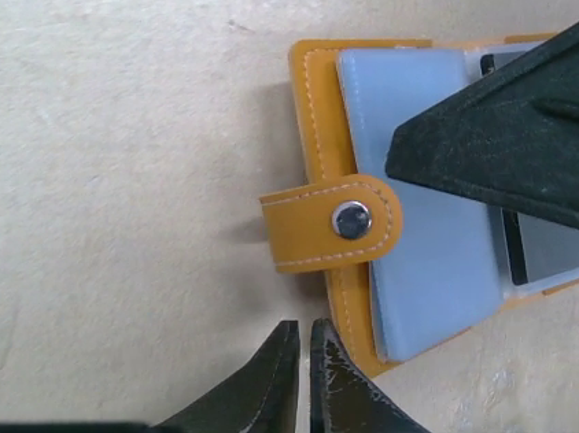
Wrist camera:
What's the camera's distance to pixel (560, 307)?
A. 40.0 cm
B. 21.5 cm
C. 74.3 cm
B. 21.5 cm
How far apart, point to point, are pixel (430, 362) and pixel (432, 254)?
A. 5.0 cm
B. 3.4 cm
A. 5.0 cm
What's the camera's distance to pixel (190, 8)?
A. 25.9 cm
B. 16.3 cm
B. 16.3 cm
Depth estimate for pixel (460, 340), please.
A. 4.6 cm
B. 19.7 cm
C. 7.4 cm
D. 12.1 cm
B. 19.7 cm
